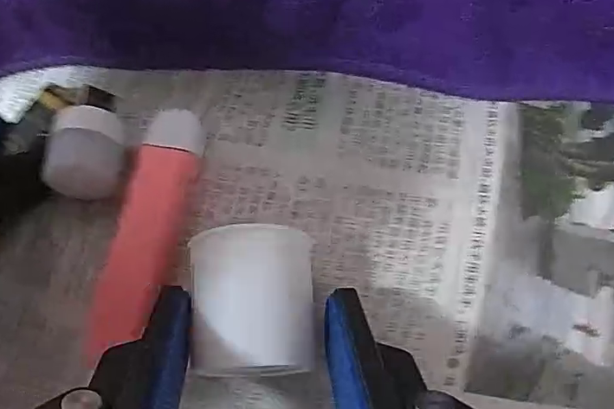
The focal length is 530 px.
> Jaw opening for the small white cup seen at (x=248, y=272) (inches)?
1.0 inches
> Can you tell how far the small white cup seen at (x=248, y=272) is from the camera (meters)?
0.105 meters
